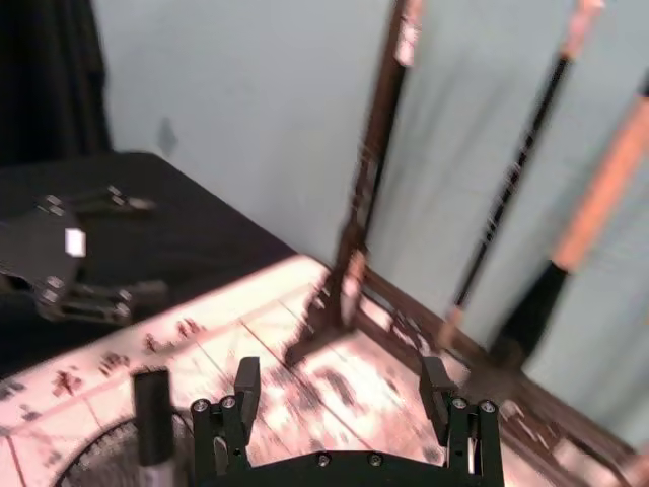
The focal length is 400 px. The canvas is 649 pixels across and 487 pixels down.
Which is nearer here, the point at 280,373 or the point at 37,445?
the point at 37,445

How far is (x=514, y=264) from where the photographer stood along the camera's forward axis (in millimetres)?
348

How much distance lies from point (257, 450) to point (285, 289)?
0.197 m

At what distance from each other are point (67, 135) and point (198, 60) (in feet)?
1.262

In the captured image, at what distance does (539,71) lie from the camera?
29.6cm

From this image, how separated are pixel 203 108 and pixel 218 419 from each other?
566mm

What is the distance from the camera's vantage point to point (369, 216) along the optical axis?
1.006 feet

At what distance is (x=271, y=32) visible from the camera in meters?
0.472

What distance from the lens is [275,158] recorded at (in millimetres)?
531

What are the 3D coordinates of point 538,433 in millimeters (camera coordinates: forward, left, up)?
(258, -142, -124)

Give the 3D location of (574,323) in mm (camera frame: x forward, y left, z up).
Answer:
(327, -208, -66)

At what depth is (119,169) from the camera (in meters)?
0.690

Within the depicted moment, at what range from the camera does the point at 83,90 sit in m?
0.771

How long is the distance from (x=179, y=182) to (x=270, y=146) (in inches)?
8.98

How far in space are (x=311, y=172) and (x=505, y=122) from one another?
0.771 ft

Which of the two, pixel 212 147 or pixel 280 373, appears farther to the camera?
pixel 212 147

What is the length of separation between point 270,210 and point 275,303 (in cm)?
16.9

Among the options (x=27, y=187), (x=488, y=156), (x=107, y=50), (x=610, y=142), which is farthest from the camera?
(x=107, y=50)

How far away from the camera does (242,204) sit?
0.612 meters

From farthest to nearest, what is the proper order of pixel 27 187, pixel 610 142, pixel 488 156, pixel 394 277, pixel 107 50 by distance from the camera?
pixel 107 50 → pixel 27 187 → pixel 394 277 → pixel 488 156 → pixel 610 142

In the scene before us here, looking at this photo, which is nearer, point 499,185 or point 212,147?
point 499,185

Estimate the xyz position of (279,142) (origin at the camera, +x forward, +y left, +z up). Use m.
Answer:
(0.518, 0.055, 0.131)

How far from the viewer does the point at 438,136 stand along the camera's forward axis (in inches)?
14.28
